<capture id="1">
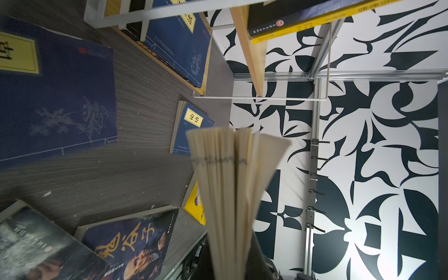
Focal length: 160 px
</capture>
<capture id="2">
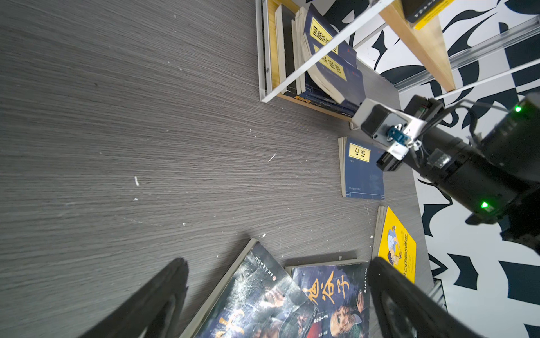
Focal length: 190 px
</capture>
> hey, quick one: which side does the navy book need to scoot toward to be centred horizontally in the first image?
right
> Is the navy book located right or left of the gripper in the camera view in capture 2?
right
